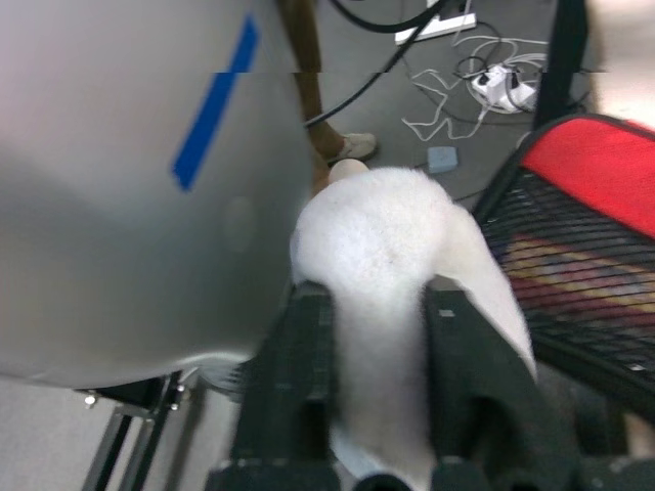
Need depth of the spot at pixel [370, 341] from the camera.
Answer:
Roughly 8.1cm
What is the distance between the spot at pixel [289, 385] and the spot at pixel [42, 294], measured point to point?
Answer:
Roughly 7.0cm
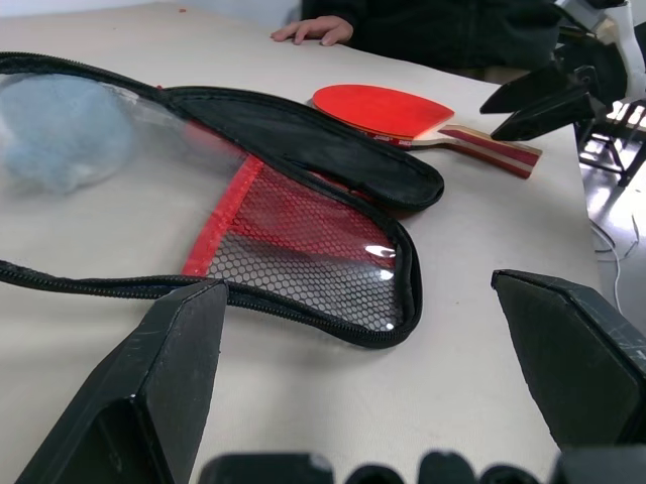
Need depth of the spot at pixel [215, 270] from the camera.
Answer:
Roughly 18.5cm
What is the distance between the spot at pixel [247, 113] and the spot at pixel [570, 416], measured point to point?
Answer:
Roughly 32.8cm
